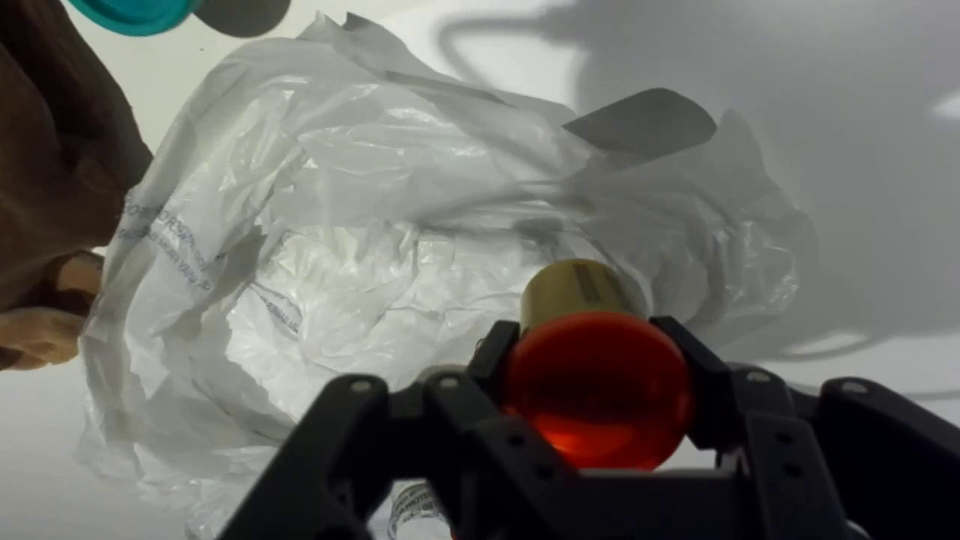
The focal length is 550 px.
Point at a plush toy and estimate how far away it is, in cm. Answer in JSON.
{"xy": [75, 154], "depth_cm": 23.9}
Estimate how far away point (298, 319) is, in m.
0.308
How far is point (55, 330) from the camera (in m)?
0.273
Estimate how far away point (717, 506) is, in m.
0.088
